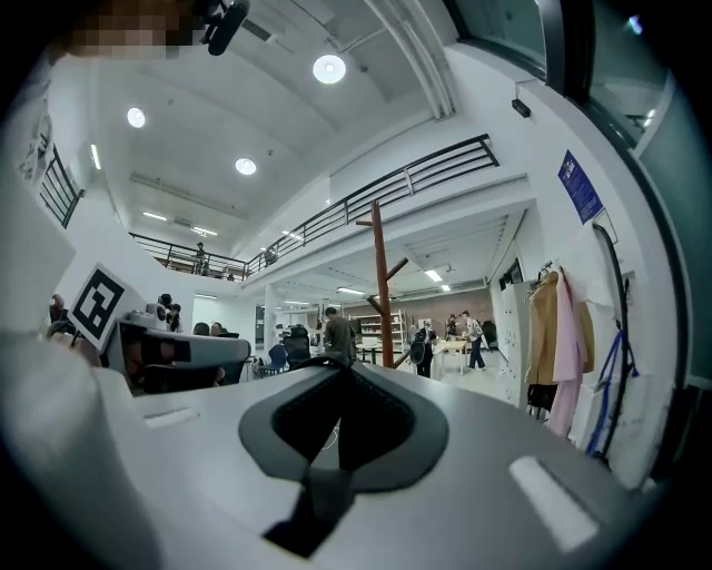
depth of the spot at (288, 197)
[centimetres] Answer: 459.8 centimetres
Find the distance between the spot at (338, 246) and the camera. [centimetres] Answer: 288.2 centimetres
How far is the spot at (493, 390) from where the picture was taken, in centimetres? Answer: 238.4 centimetres
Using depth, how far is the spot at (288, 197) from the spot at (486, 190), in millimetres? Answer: 4913 millimetres
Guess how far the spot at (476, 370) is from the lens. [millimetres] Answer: 3666 millimetres
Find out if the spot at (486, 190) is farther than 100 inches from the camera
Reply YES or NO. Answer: NO
